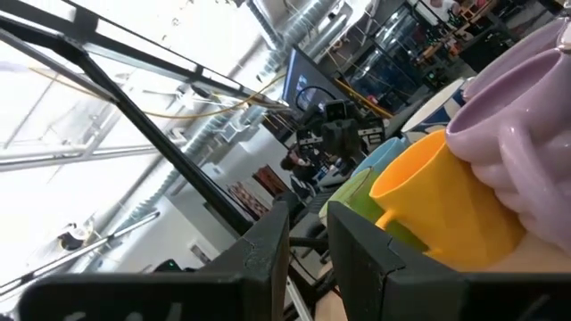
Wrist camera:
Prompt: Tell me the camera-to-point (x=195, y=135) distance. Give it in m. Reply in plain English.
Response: 5.08 meters.

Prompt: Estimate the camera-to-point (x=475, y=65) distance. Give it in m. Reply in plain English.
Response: Looks like 4.54 meters.

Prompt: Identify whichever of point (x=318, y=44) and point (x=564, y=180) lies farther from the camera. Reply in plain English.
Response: That would be point (x=318, y=44).

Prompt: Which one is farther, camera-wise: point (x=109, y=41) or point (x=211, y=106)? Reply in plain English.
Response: Point (x=211, y=106) is the farther one.

